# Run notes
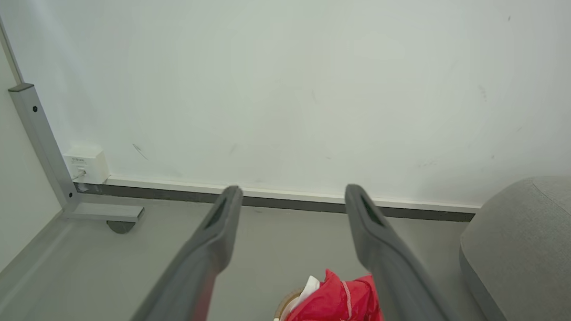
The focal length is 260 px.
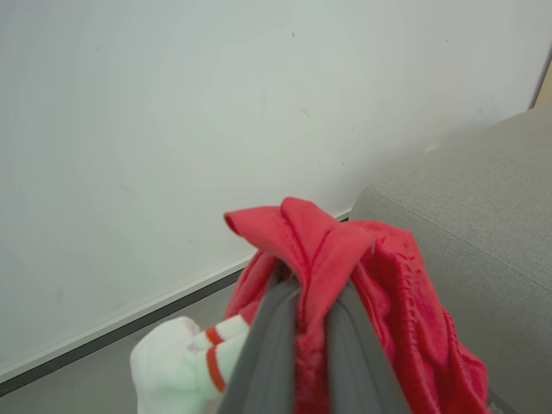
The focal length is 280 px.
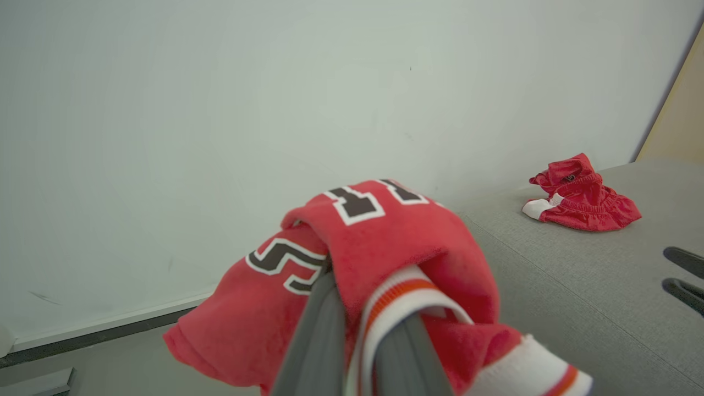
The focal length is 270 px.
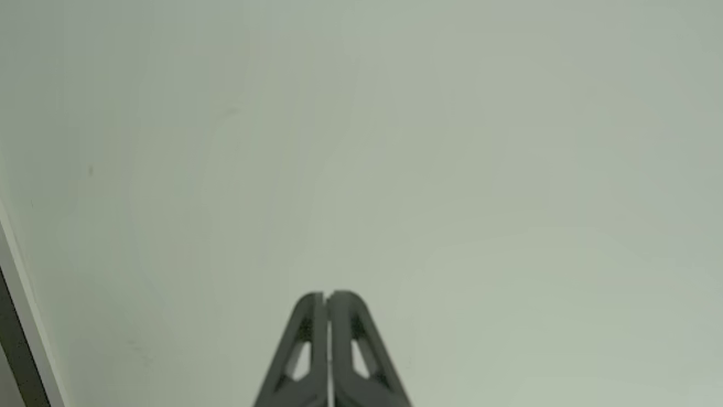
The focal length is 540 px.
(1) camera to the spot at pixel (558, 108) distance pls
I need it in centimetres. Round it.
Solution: Approximately 64 centimetres.
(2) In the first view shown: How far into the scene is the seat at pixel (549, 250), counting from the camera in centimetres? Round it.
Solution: Approximately 41 centimetres.
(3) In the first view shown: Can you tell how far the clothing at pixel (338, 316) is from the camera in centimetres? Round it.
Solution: Approximately 43 centimetres.
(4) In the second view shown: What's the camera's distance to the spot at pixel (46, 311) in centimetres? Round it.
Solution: Approximately 62 centimetres.
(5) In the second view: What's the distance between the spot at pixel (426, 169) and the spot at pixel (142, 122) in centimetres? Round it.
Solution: Approximately 58 centimetres.
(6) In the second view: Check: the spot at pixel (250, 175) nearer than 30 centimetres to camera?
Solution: No.
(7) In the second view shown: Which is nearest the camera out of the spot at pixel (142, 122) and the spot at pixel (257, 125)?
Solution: The spot at pixel (142, 122).
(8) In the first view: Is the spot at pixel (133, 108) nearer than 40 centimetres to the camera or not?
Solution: No.
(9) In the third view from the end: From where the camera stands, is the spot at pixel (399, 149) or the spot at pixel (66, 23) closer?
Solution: The spot at pixel (66, 23).
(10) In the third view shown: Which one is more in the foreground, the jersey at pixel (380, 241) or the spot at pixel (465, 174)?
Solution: The jersey at pixel (380, 241).
